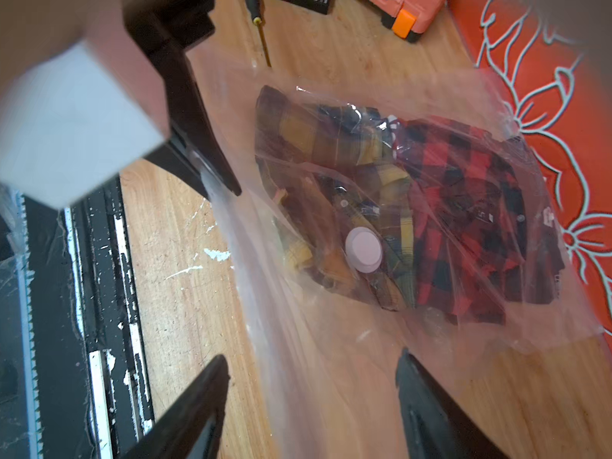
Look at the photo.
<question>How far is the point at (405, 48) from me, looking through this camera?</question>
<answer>531 millimeters</answer>
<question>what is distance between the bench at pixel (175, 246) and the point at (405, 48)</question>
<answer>571 millimeters</answer>
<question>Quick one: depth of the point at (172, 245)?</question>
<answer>385 millimeters</answer>
